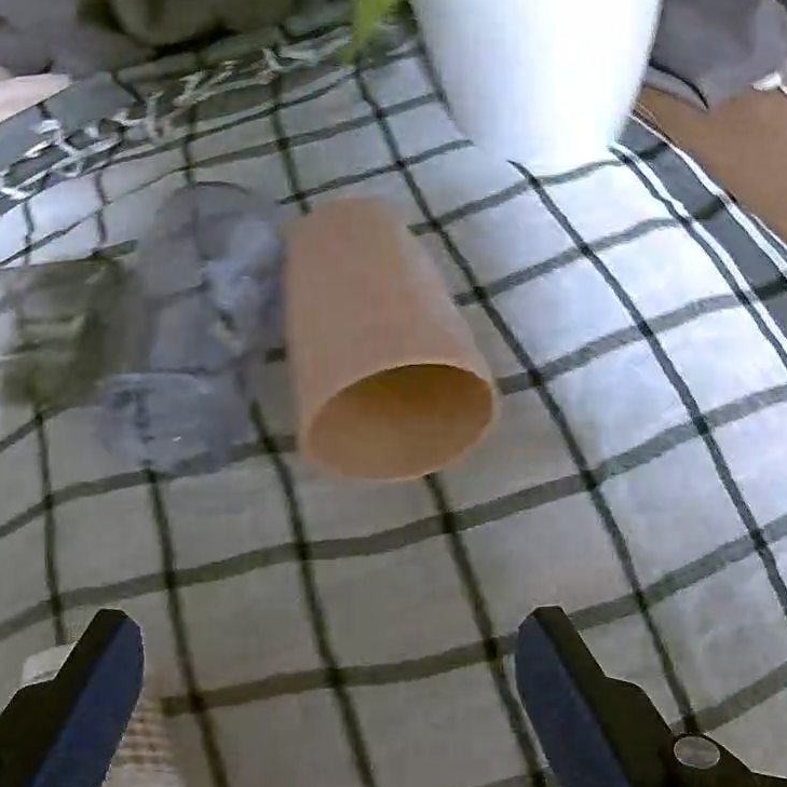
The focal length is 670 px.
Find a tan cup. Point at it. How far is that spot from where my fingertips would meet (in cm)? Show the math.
Where the fingertips would meet: at (325, 624), depth ≈ 12.9 cm
Tan cup: at (383, 357), depth ≈ 20.8 cm
Ahead = object depth − fingertip depth = 20.8 − 12.9 = 7.9 cm
Right of the fingertips ≈ 1.9 cm
Down from the fingertips ≈ -6.3 cm
Distance = √(ahead² + right² + down²) = √(7.9² + 1.9² + (-6.3)²) = 10.3 cm
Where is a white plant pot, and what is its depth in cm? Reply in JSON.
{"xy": [532, 17], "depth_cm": 23.1}
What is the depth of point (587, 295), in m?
0.270
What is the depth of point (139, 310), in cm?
27.8
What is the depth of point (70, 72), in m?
0.388
